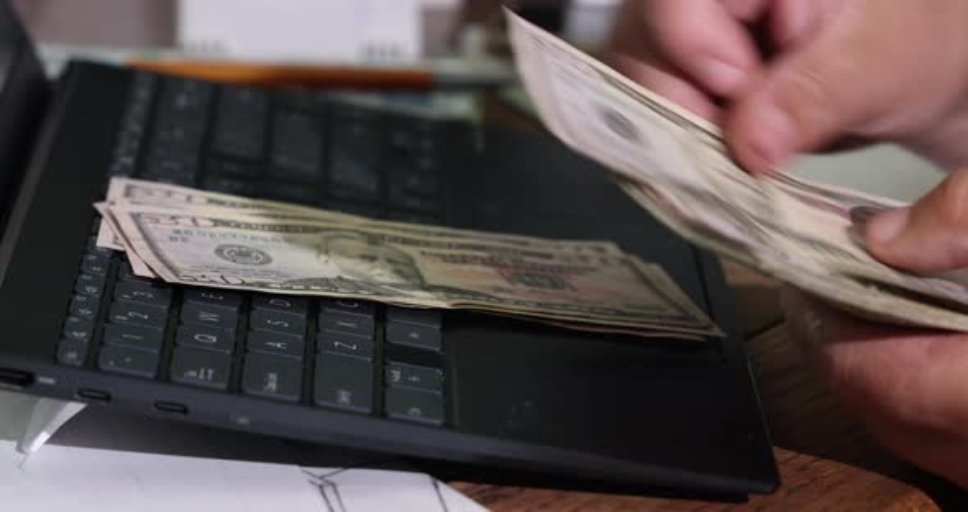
Let me know the depth of the dollar banknote at column 407, row 266. Reply in plain English.

The range from the camera to the dollar banknote at column 407, row 266 is 44.3 cm.

Which of the black laptop keyboard and the pen on desk is the camera farther from? Reply in plain English.

Between the black laptop keyboard and the pen on desk, the more distant from the lens is the pen on desk.

Between the spot at pixel column 397, row 133 and the spot at pixel column 596, row 332, which is nearer the lens? Reply in plain English.

For the spot at pixel column 596, row 332 versus the spot at pixel column 397, row 133, closer to the camera is the spot at pixel column 596, row 332.

